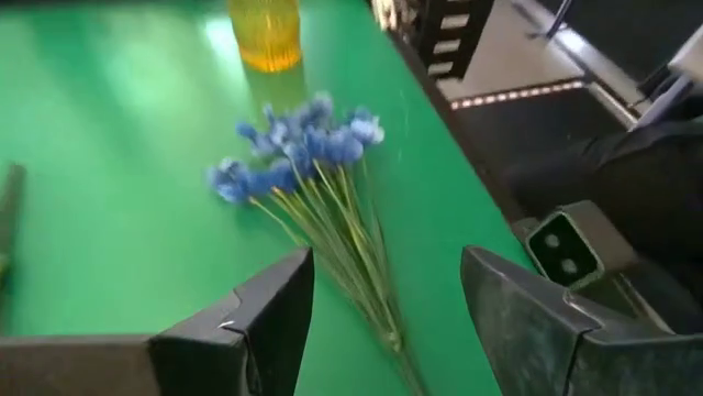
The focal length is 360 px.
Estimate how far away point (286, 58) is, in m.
0.342
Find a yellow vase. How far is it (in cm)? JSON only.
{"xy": [265, 18], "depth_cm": 30.8}
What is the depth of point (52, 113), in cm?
29.2
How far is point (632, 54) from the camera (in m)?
1.667
